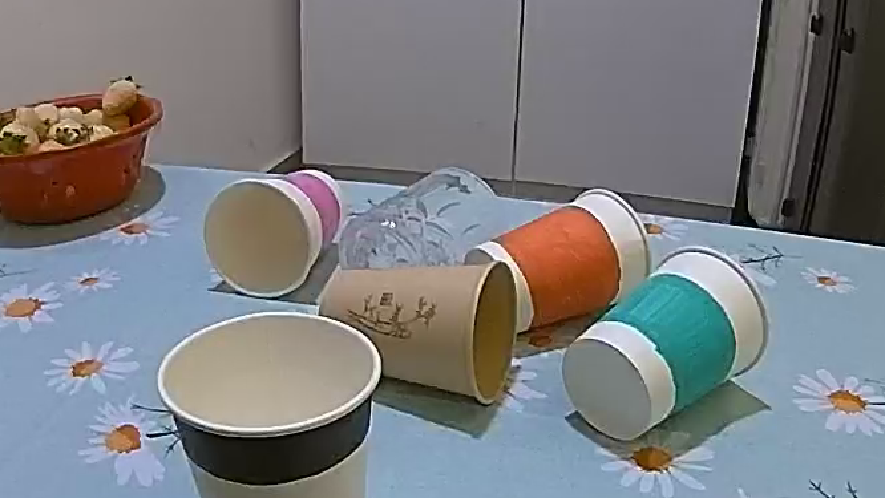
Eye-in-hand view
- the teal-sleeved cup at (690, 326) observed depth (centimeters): 38
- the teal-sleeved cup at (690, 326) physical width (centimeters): 6
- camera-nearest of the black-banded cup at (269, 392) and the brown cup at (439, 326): black-banded cup
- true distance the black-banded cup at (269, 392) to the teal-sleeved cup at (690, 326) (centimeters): 20
